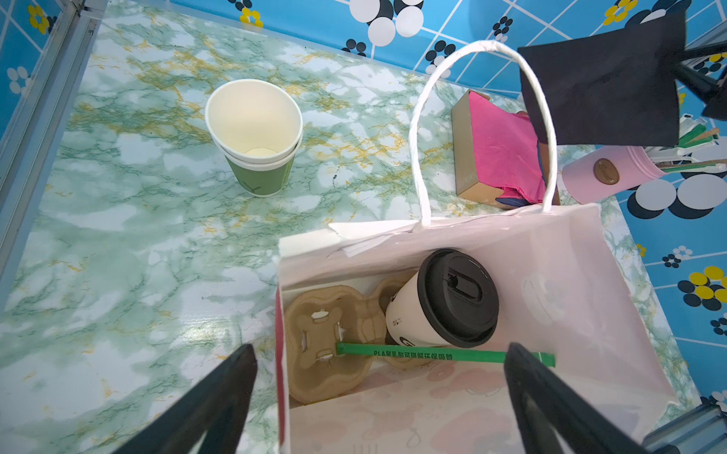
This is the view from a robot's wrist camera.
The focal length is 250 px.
Query: Pixel (111, 259) and pixel (335, 149): distance, in cm? Roughly is fine. Answer in JSON.
Result: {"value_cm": 31}
Query: Pixel (161, 259) and pixel (416, 76): distance, in cm? Roughly is fine. Answer in JSON.
Result: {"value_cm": 56}
Query: Pixel (152, 91) and pixel (172, 188): distance, in cm? Roughly is fine. Answer in JSON.
Result: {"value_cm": 14}
Query: Quick one: pixel (609, 278) or pixel (161, 259), which is farther out from the camera? Answer in JSON.
Result: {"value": "pixel (161, 259)"}
Query: What distance separates pixel (172, 188) from the camera, in cm? Roughly is fine. Answer in JSON.
Result: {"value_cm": 32}
Query: Looking at this photo, what's the depth of pixel (111, 259), in cm? Roughly is fine. Answer in JSON.
Result: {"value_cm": 28}
Query: Is pixel (152, 91) less than 20 centimetres from the camera? Answer in JSON.
Result: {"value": false}
